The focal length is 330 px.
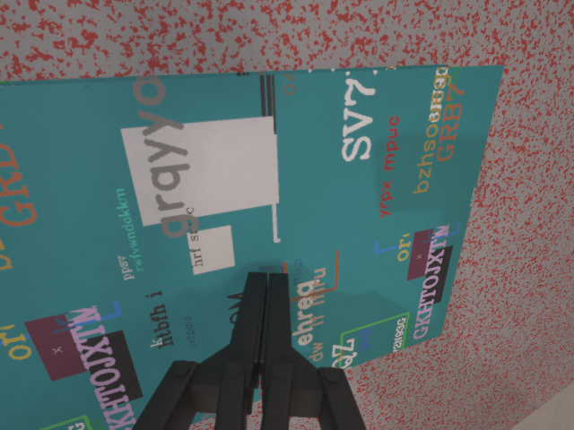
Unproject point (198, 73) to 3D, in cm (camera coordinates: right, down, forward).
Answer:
(-3.6, -5.9, 13.7)

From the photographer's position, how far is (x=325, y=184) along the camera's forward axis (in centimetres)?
13.9

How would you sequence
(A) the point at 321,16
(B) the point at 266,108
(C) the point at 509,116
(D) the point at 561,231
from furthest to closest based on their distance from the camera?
(D) the point at 561,231 > (C) the point at 509,116 > (A) the point at 321,16 > (B) the point at 266,108

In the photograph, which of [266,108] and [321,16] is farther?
[321,16]

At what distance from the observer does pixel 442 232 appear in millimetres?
177

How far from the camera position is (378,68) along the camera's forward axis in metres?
0.164

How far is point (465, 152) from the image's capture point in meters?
0.160

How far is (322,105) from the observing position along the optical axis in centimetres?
12.5

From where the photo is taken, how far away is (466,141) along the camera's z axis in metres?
0.158

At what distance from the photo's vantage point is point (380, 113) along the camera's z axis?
0.135 meters

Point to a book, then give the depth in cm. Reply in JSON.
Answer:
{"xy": [215, 203], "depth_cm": 12.5}

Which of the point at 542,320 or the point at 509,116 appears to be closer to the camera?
the point at 509,116

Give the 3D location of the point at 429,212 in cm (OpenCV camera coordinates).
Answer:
(7.2, -0.1, 16.8)

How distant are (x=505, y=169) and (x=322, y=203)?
6.35 inches

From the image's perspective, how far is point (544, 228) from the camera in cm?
27.4

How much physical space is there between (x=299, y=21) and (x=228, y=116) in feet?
0.206

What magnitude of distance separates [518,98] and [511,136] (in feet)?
0.078

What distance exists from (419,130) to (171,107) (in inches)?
4.03
